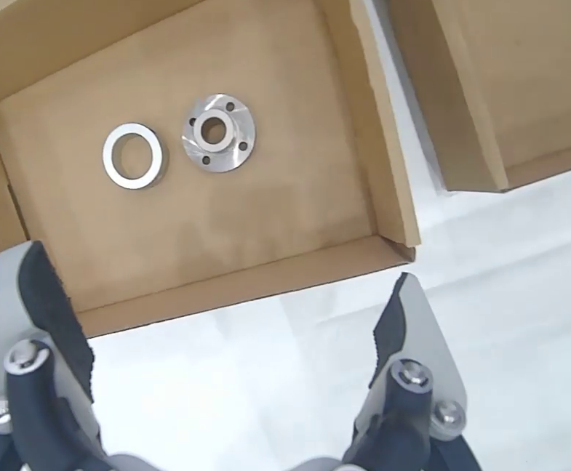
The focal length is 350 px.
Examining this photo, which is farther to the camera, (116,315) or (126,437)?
(126,437)

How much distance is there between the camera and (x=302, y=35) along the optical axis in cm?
25.8

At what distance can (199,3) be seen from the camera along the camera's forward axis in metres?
0.258

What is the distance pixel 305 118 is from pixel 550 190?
7.01 inches

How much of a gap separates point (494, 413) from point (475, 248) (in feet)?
0.441

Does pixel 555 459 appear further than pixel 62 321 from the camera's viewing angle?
Yes

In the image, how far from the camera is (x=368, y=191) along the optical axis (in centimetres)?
26.8

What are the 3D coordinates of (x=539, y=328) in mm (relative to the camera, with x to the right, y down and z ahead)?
(187, 69, 279)

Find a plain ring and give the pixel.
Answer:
(135, 154)

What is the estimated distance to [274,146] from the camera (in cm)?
26.7

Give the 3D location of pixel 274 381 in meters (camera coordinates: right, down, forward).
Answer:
(-0.008, 0.125, 0.292)

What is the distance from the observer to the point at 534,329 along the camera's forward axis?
27.9 centimetres

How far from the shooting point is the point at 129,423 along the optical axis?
30.4cm

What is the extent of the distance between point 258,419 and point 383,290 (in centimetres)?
15.6

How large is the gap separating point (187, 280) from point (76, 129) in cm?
15.9

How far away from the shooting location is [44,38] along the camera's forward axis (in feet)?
0.770

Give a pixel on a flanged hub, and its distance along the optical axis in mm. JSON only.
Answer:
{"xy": [217, 133], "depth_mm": 257}

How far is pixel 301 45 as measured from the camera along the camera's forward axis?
0.259m

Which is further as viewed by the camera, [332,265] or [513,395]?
[513,395]
